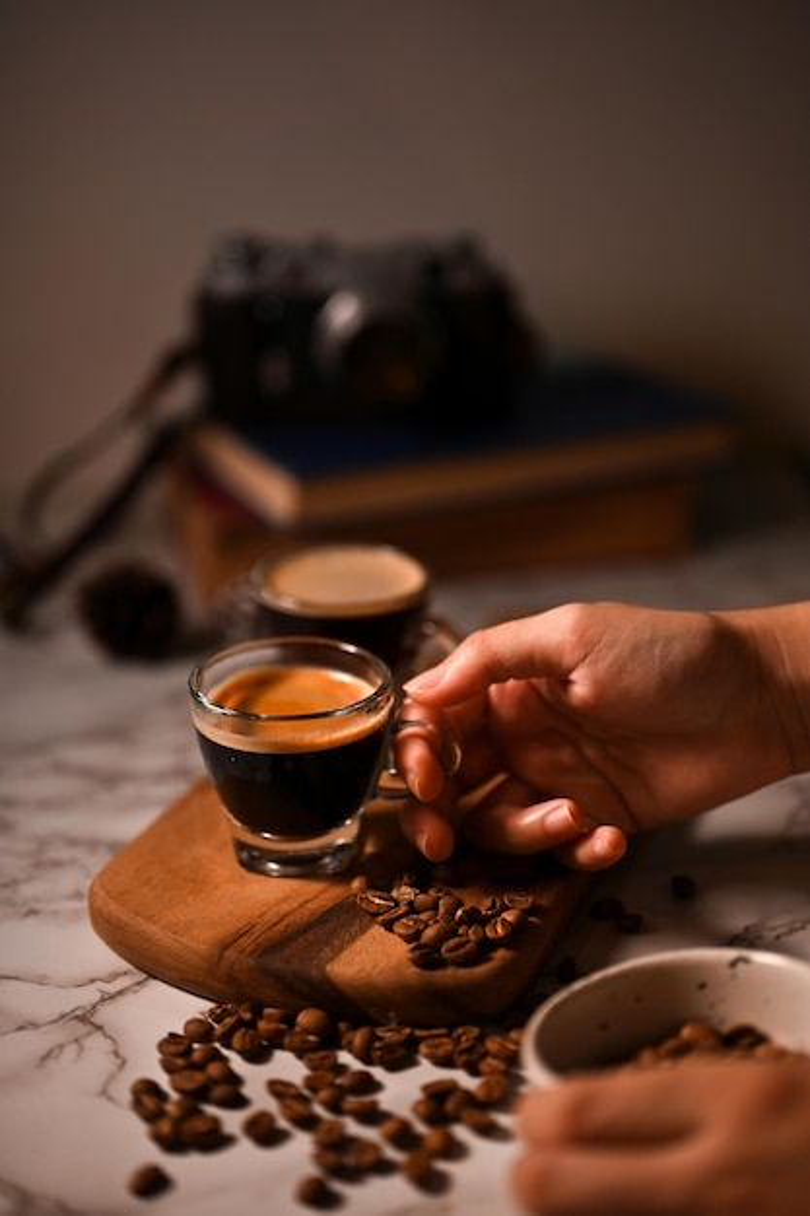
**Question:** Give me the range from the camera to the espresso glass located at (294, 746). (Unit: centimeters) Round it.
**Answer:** The espresso glass located at (294, 746) sits about 65 cm away.

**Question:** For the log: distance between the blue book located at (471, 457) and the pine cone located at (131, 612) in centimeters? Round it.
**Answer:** 15 cm

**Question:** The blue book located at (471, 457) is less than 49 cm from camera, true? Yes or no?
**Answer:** no

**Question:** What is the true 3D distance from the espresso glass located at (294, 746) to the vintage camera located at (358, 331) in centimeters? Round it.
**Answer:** roughly 27 cm

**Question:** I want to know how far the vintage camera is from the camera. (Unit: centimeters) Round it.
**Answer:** 88 cm.

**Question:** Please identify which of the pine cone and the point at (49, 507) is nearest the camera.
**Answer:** The nearer one is the pine cone.

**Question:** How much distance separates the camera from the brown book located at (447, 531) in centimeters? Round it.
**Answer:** Around 90 cm.

